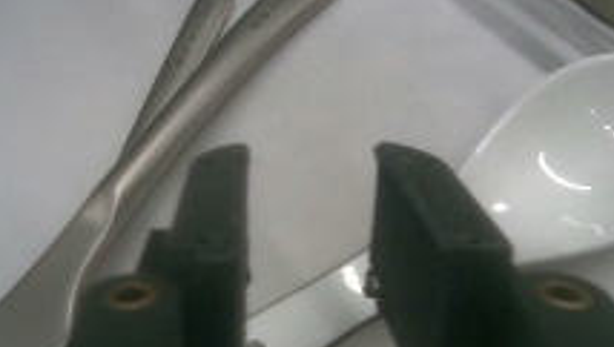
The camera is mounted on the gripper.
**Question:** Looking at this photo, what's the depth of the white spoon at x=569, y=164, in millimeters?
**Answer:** Close to 154 millimeters.

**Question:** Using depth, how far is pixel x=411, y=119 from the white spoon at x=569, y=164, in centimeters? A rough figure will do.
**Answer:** The distance is about 4 centimeters.

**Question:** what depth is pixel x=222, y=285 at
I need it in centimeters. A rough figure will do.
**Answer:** I'd say 7 centimeters.

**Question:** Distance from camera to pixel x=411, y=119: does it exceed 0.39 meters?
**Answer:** No.

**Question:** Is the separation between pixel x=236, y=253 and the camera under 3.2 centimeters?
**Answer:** No.

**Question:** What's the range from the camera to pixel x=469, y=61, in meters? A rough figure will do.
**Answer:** It's about 0.18 meters away.

